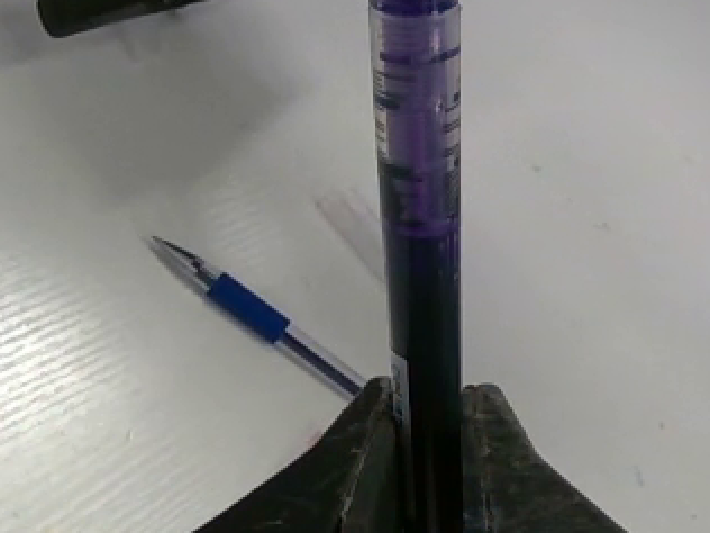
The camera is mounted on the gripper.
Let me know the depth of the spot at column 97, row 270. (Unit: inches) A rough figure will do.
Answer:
12 in
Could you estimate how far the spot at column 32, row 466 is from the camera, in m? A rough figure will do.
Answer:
0.27 m
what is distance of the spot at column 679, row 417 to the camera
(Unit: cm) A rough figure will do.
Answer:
39 cm
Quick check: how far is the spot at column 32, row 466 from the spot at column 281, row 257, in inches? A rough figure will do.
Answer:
4 in
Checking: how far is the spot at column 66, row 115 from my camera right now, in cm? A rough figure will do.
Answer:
32 cm
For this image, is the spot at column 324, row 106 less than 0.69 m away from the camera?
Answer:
yes
